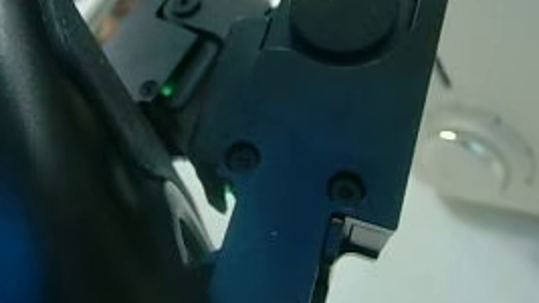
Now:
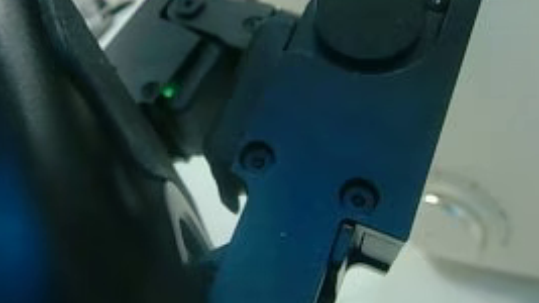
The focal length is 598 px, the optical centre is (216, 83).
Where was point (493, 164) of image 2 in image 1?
[522, 96]
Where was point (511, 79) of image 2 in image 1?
out of view
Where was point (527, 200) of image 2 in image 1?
out of view
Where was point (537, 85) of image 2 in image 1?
out of view
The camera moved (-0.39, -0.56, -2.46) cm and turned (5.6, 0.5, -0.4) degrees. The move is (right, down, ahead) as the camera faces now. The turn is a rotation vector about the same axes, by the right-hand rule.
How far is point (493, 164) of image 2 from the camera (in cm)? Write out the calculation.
Match in image 1: (522, 96)
Lens distortion: small
With the camera's turn undone = (522, 96) rotated by (-5.6, -0.5, 0.4) degrees = (517, 157)
Shift in x = 517 - 493 = 24 px
Pixels from centre = 517 - 216 = 301 px
Depth = (focal length * move right - pixels from centre * move ahead) / shift = (598 * (-0.39) - 301 * (-2.46)) / 24 = (-233.22 - (-740.46)) / 24 = 507.24 / 24 = 21.1 cm
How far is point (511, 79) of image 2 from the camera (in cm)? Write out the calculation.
Match in image 1: out of view, so can't triangulate
Estimated depth ≈ 19.3 cm
